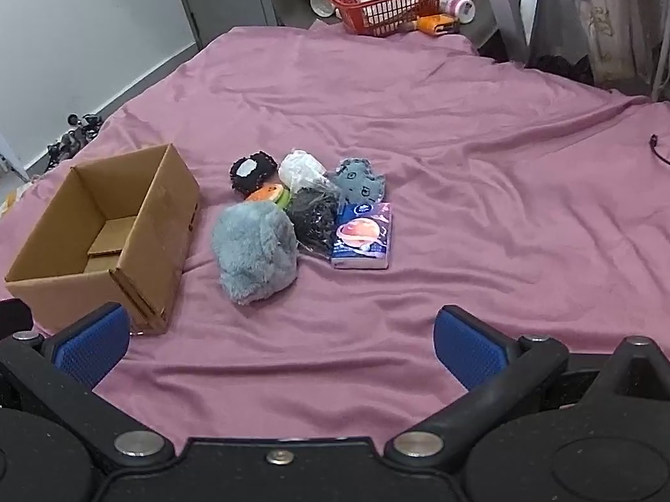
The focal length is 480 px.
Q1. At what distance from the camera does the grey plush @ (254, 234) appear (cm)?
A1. Looks like 40 cm.

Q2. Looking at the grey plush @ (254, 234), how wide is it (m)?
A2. 0.07 m or so.

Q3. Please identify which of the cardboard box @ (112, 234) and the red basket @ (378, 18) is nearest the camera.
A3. Going with the cardboard box.

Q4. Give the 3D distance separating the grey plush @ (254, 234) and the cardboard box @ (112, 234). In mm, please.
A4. Just about 256 mm.

